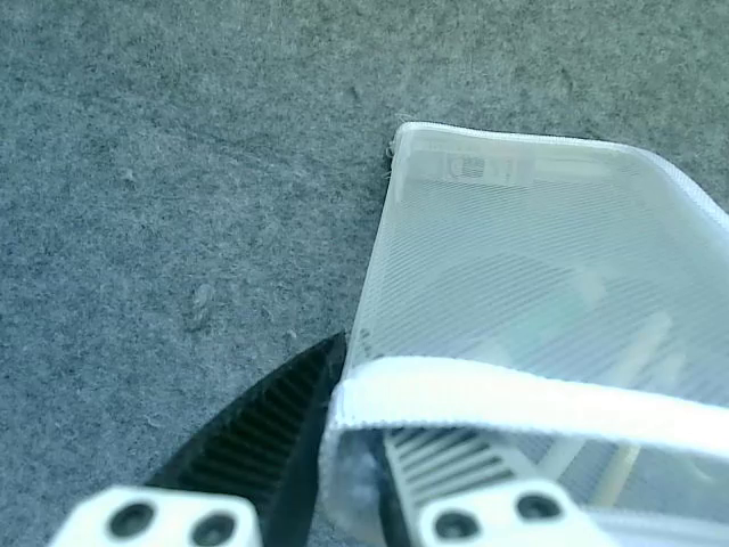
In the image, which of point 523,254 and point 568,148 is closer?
point 523,254

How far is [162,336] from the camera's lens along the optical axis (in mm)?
276

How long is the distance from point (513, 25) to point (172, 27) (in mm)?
180

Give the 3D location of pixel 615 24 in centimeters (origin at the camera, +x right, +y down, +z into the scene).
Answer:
(13.2, -13.2, 27.1)

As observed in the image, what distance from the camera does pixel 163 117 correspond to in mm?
274

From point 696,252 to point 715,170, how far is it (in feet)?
0.19

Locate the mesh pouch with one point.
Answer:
(513, 250)

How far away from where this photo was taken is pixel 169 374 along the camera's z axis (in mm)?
276

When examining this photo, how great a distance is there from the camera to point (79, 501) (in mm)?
277

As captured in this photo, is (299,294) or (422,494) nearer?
(422,494)

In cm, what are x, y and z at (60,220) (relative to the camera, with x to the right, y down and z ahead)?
(-16.2, -2.9, 27.6)

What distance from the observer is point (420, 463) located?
8.6cm

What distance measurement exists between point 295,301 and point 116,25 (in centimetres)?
17.4

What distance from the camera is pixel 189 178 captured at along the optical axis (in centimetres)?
27.4

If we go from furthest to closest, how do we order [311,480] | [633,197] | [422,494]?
[633,197] → [311,480] → [422,494]

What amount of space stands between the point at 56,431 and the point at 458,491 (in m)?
0.27

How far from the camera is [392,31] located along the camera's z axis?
0.27 meters

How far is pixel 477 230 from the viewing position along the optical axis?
10.05 inches
